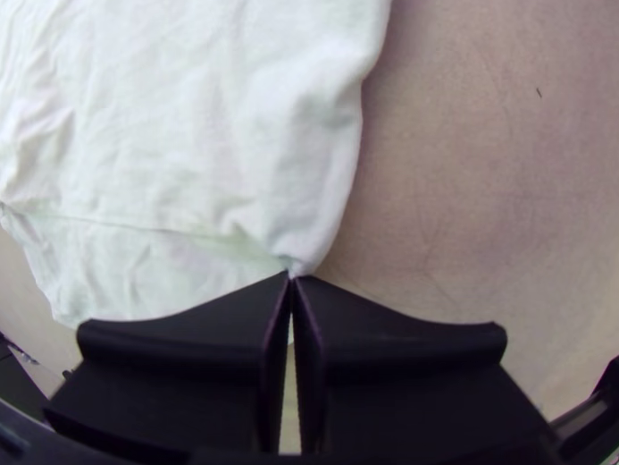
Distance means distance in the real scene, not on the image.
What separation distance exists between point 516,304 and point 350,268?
80 mm

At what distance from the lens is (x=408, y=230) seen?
0.104 meters

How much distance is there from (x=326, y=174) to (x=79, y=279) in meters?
0.147

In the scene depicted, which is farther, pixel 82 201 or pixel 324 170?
pixel 82 201

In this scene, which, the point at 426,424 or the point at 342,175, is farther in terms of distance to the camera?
the point at 342,175

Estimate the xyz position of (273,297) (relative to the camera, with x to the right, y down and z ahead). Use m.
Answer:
(-0.009, 0.016, 0.076)

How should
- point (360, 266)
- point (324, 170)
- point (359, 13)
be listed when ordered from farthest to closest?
point (360, 266), point (324, 170), point (359, 13)

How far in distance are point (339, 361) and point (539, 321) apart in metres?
0.135

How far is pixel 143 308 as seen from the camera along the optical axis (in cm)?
13.4

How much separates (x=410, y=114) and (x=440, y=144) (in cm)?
1.4

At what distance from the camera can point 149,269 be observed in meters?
0.123

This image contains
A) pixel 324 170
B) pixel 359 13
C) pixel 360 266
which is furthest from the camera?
pixel 360 266

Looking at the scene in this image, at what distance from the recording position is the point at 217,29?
0.081m

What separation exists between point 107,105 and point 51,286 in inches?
5.28

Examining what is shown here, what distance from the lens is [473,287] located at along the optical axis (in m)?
0.111

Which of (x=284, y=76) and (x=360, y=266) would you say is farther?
(x=360, y=266)

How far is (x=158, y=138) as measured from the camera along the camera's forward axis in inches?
3.80

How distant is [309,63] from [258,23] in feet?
0.075

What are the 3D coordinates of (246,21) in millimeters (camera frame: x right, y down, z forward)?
(-20, -66, 79)

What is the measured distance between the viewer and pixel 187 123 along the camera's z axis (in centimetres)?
9.3

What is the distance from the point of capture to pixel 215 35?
8.2cm

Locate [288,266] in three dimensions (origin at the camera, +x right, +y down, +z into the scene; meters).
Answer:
(-0.008, 0.012, 0.109)

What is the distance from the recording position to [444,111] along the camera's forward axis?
8.5cm
